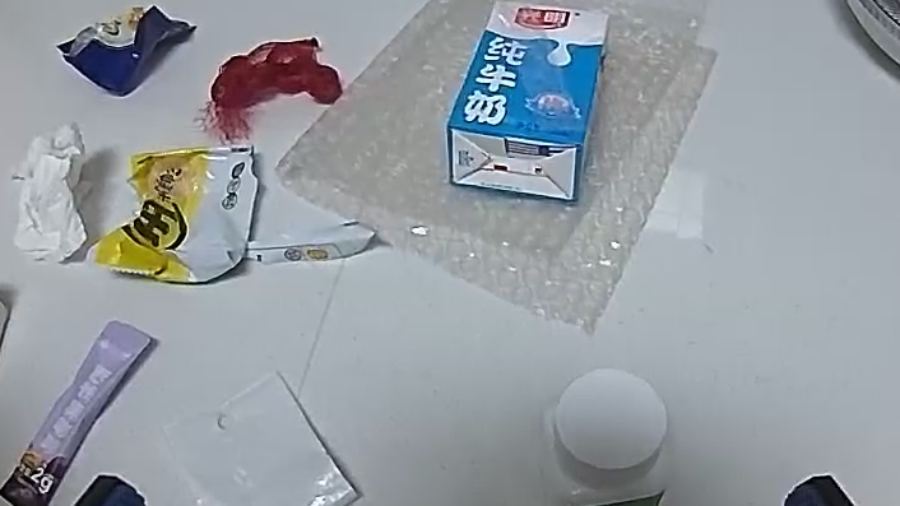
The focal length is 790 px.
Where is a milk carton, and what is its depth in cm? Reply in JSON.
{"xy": [519, 116], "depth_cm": 35.9}
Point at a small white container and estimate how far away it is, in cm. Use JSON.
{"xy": [604, 432], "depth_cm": 24.4}
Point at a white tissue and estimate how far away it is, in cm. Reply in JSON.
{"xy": [45, 226], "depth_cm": 39.3}
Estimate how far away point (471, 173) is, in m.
0.383
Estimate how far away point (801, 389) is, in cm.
31.8
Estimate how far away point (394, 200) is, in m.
0.396
